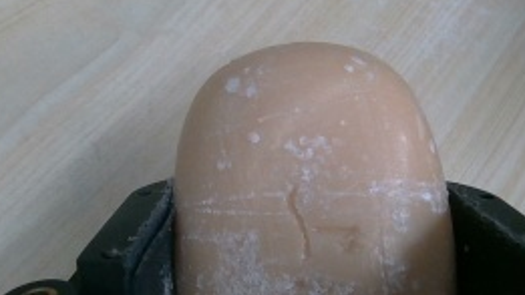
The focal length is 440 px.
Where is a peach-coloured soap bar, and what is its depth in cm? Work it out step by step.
Pixel: (316, 275)
Edge pixels: (178, 237), (450, 231)
Apparent size = √((450 - 178)² + (237 - 231)²) = 272 px
True size ≈ 5.2 cm
Distance from the camera = focal length · true size / apparent size = 440 · 5.2 / 272 = 8.4 cm
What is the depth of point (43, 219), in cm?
14.0
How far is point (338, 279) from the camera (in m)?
0.076
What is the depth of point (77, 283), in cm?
6.9
